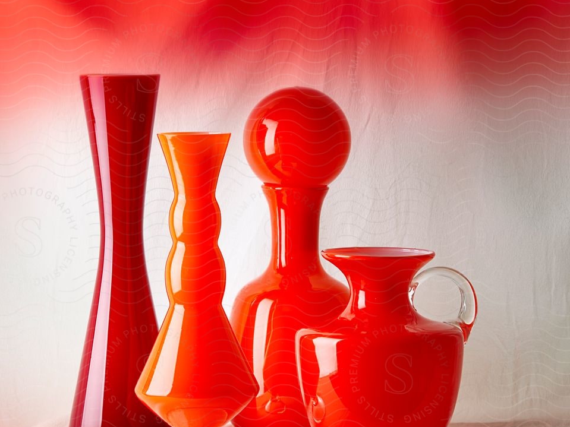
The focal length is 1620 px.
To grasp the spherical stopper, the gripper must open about 0.3 ft.
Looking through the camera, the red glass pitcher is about 4.0 ft away.
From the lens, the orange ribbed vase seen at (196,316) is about 4.2 ft away.
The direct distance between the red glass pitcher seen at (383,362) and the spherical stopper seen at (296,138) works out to 0.7 ft.
